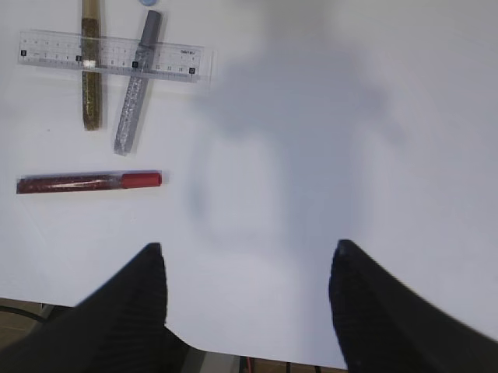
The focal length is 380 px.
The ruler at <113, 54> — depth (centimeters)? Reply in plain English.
Close to 34.4 cm.
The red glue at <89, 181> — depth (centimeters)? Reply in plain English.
Close to 34.4 cm.
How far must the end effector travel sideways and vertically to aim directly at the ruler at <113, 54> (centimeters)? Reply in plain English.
Needs 11.4 cm to the left and 2.6 cm up to point at the ruler at <113, 54>.
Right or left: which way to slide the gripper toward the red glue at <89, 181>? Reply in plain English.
Left, I think.
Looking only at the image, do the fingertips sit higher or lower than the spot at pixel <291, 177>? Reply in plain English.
The fingertips are lower in the image.
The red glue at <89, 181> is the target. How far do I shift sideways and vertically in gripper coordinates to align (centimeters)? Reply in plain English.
The sideways and vertical offset from the gripper's axis to the red glue at <89, 181> is 13.7 cm to the left and 7.7 cm down.
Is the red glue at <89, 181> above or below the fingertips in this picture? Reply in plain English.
The red glue at <89, 181> appears above the fingertips in the picture.
